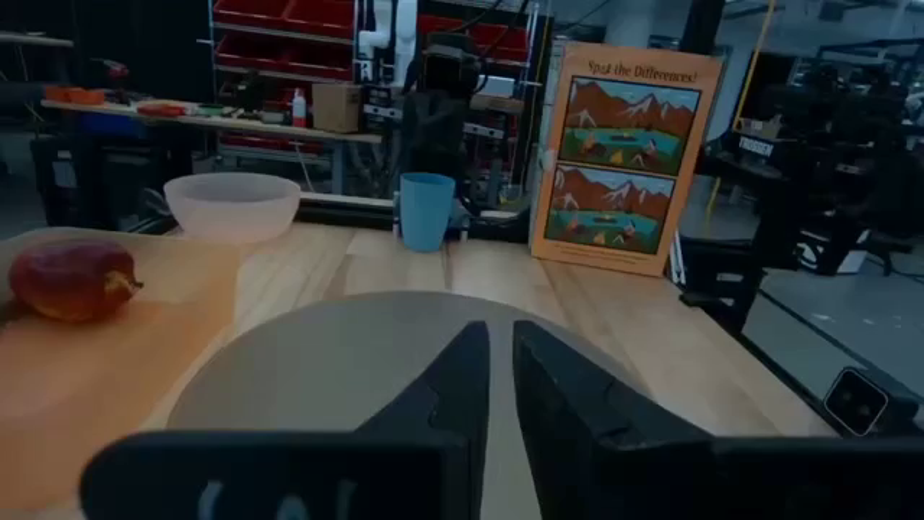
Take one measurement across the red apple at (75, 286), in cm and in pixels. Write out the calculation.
Real size: about 6.9 cm
Endpoints: (75, 240), (75, 321)
Apparent size = 321 - 240 = 81 px
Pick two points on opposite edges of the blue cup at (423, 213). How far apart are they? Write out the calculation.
Real size: about 7.0 cm
Endpoints: (400, 213), (449, 213)
Apparent size = 449 - 400 = 49 px
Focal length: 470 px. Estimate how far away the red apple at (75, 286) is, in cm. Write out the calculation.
Distance from the camera = focal length * real size / apparent size = 470 * 6.9 / 81 = 40.0 cm
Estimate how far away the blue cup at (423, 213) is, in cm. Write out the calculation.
Distance from the camera = focal length * real size / apparent size = 470 * 7.0 / 49 = 67.1 cm
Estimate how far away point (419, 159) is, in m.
0.688
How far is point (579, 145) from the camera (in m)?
0.637
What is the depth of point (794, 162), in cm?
77.0
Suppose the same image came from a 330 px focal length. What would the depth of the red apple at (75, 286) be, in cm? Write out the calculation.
Distance from the camera = focal length * real size / apparent size = 330 * 6.9 / 81 = 28.1 cm
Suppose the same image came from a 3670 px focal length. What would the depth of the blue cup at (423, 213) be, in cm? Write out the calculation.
Distance from the camera = focal length * real size / apparent size = 3670 * 7.0 / 49 = 524.3 cm
